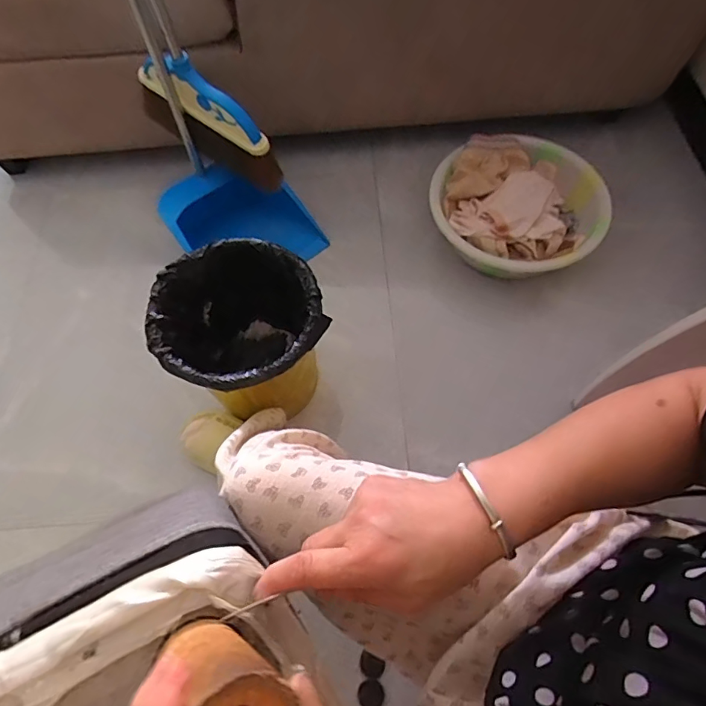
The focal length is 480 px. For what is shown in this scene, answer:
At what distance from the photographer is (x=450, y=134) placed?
1.182 m

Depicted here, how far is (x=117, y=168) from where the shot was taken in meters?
1.151

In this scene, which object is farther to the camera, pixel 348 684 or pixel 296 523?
pixel 348 684

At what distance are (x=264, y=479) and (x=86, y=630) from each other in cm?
18.2

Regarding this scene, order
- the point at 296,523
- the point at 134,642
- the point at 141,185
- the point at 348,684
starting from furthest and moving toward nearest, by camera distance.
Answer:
the point at 141,185
the point at 348,684
the point at 296,523
the point at 134,642

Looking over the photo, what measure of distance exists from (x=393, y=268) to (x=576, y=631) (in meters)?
0.869

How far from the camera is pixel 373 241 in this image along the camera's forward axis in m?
1.126

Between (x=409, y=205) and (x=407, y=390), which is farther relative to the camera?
(x=409, y=205)

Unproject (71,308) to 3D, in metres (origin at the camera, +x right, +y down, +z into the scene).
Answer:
(-0.617, -0.097, 1.044)

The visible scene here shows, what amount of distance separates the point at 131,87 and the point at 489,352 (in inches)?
36.27

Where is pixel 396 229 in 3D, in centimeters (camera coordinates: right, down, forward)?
(10.4, -30.0, 115.1)

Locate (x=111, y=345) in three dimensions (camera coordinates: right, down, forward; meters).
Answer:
(-0.494, -0.015, 0.973)

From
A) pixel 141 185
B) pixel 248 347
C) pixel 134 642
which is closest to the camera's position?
pixel 134 642

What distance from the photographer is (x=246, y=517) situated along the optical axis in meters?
0.414

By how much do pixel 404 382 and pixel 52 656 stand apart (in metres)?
0.820

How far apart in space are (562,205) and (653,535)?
0.840 meters

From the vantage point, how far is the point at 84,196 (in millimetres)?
1176

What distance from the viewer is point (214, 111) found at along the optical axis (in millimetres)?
899

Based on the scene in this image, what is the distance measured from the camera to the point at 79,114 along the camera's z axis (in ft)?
3.461

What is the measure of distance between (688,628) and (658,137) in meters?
1.311

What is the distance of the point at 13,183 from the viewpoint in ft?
4.118

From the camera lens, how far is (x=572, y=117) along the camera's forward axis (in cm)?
115.2

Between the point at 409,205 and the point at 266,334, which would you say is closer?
the point at 266,334
